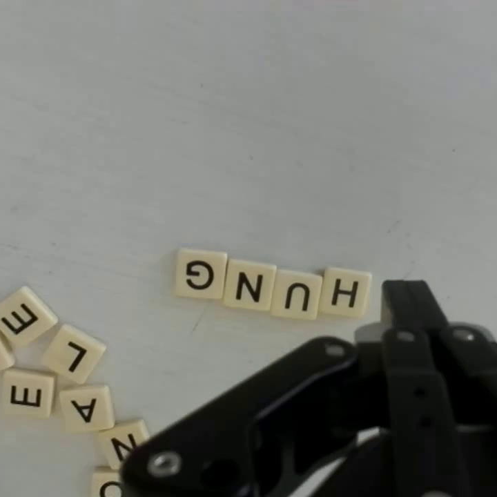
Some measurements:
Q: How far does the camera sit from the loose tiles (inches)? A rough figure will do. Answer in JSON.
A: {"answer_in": 8}
